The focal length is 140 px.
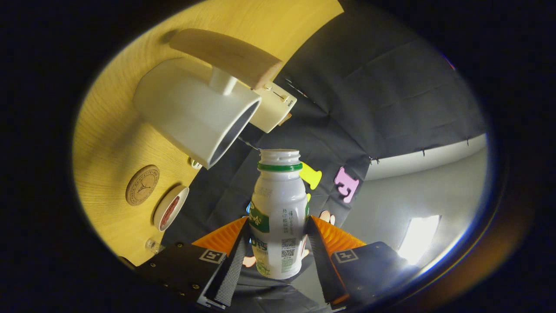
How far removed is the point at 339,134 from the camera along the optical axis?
1100mm

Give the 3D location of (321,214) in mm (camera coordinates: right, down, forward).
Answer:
(307, 456, 975)

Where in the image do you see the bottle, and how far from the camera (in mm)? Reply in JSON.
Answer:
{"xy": [278, 218], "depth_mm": 105}

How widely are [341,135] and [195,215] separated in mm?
1248

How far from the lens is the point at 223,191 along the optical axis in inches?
28.73

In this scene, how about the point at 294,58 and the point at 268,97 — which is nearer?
the point at 268,97

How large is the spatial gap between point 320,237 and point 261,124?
56.7 cm

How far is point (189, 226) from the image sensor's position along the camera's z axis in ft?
2.025

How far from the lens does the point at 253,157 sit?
2.696ft

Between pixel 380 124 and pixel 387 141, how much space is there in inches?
9.23

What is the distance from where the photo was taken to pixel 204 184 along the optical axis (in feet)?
2.277

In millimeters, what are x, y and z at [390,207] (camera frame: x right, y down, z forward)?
(1455, 686, 1387)

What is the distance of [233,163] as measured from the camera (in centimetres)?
77.3

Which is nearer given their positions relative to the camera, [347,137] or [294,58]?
[294,58]

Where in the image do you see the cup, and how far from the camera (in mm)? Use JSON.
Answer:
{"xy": [195, 111], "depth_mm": 77}

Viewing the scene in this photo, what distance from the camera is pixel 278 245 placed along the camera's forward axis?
10.7cm

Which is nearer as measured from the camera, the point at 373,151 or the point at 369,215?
the point at 373,151

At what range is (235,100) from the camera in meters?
0.086

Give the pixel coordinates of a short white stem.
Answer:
(222, 81)

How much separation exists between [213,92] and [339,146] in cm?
114.6
